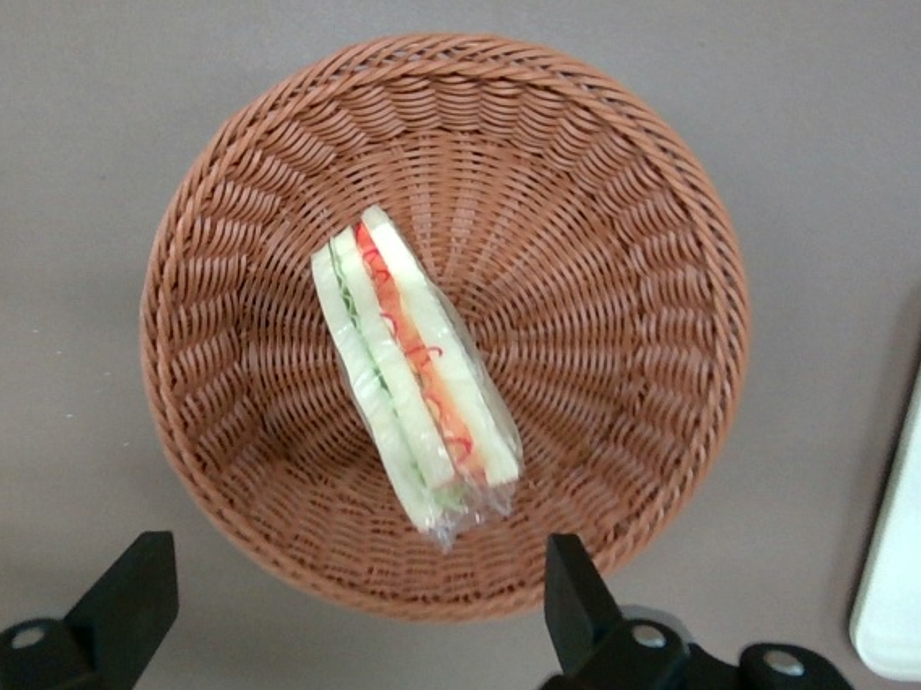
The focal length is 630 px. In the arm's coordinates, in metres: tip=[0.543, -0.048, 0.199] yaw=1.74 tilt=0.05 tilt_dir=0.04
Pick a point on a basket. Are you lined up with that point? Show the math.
Basket: pixel (619, 253)
Going straight down, the gripper lands at: (382, 420)
Offset right in the picture ≈ 0.123 m
Offset up in the picture ≈ 0.061 m
Picture right, in the arm's axes = (cos(yaw), sin(yaw)) = (cos(1.74), sin(1.74)) = (-0.168, 0.986)
Picture up, in the arm's axes = (-sin(yaw), cos(yaw)) = (-0.986, -0.168)
Move = offset right × picture right + offset up × picture up = 0.123 × (-0.168, 0.986) + 0.061 × (-0.986, -0.168) = (-0.081, 0.111) m
New position = tip + move = (0.543, -0.048) + (-0.081, 0.111) = (0.462, 0.063) m
Distance to move = √((-0.081)² + 0.111²) = 0.137 m
Lined up (within 0.02 m)? 0.137 ≥ 0.02, so no
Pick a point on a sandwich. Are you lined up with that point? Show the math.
Sandwich: pixel (411, 363)
Going straight down, the gripper lands at: (382, 420)
Offset right in the picture ≈ 0.012 m
Offset up in the picture ≈ 0.021 m
Picture right, in the arm's axes = (cos(yaw), sin(yaw)) = (cos(1.74), sin(1.74)) = (-0.168, 0.986)
Picture up, in the arm's axes = (-sin(yaw), cos(yaw)) = (-0.986, -0.168)
Move = offset right × picture right + offset up × picture up = 0.012 × (-0.168, 0.986) + 0.021 × (-0.986, -0.168) = (-0.023, 0.008) m
New position = tip + move = (0.543, -0.048) + (-0.023, 0.008) = (0.520, -0.040) m
Distance to move = √((-0.023)² + 0.008²) = 0.024 m
Lined up (within 0.02 m)? 0.024 ≥ 0.02, so no
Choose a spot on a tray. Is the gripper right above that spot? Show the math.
Tray: pixel (897, 577)
Going straight down, the gripper lands at: (382, 420)
Offset right in the picture ≈ 0.315 m
Offset up in the picture ≈ -0.142 m
Picture right, in the arm's axes = (cos(yaw), sin(yaw)) = (cos(1.74), sin(1.74)) = (-0.168, 0.986)
Picture up, in the arm's axes = (-sin(yaw), cos(yaw)) = (-0.986, -0.168)
Move = offset right × picture right + offset up × picture up = 0.315 × (-0.168, 0.986) + (-0.142) × (-0.986, -0.168) = (0.087, 0.334) m
New position = tip + move = (0.543, -0.048) + (0.087, 0.334) = (0.630, 0.286) m
Distance to move = √(0.087² + 0.334²) = 0.345 m
Lined up (within 0.02 m)? 0.345 ≥ 0.02, so no
